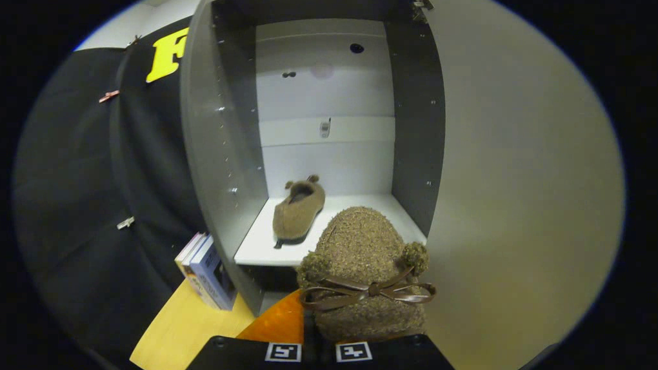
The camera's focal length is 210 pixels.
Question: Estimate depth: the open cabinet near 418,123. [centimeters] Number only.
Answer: 35.9

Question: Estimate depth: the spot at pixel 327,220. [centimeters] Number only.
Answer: 45.7

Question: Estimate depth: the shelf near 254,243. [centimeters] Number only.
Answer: 36.5

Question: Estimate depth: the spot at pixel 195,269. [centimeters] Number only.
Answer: 40.5

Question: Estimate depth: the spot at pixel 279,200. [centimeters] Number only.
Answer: 56.3

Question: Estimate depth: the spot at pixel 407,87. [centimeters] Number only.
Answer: 37.8

